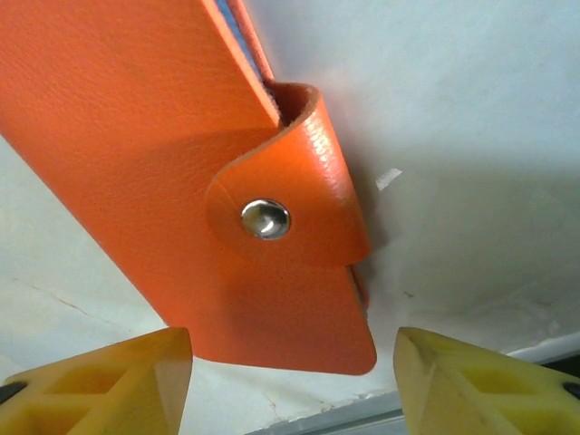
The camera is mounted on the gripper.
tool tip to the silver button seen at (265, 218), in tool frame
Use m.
left by 0.006 metres; up by 0.041 metres; back by 0.008 metres

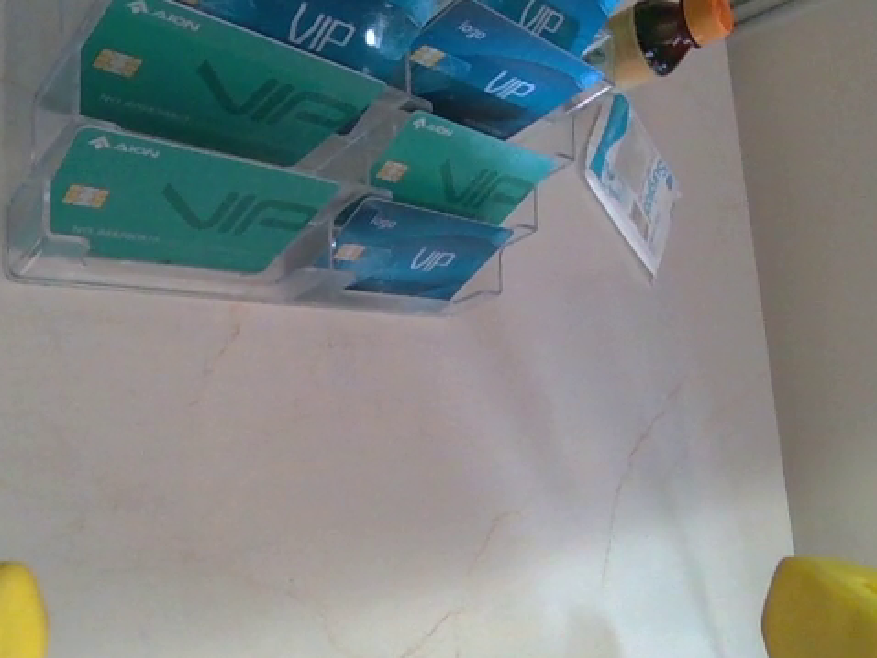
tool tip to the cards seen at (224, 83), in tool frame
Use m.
left by 0.050 metres; up by 0.046 metres; forward by 0.145 metres

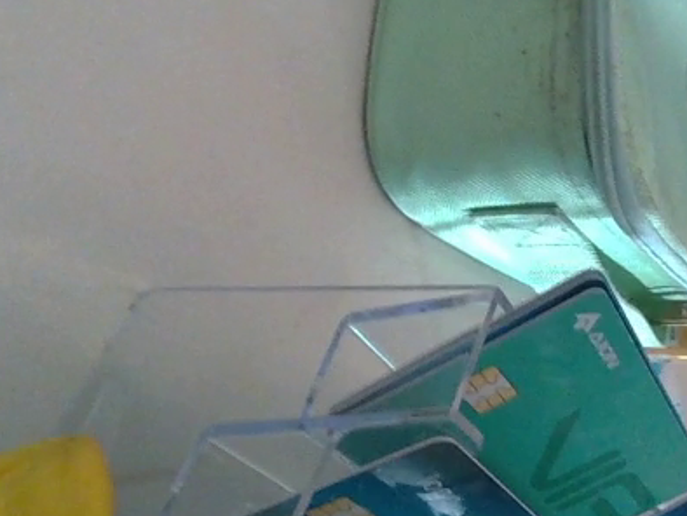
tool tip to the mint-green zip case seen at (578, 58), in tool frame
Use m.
right by 0.038 metres; up by 0.026 metres; forward by 0.131 metres

